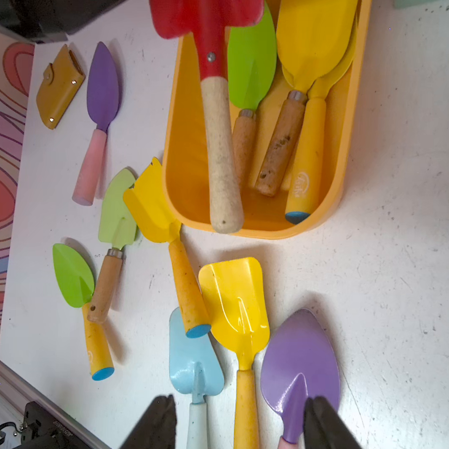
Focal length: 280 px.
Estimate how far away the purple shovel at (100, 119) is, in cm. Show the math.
Actual size ≈ 20.8 cm
Edges: (89, 205), (109, 51)
Size in pixels = √((109 − 89)² + (205 − 51)²) = 155 px
Distance = focal length × actual size ÷ size in pixels = 280 × 20.8 ÷ 155 = 37.6 cm
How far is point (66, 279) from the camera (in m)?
0.426
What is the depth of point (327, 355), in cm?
23.8
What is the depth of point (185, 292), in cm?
29.0
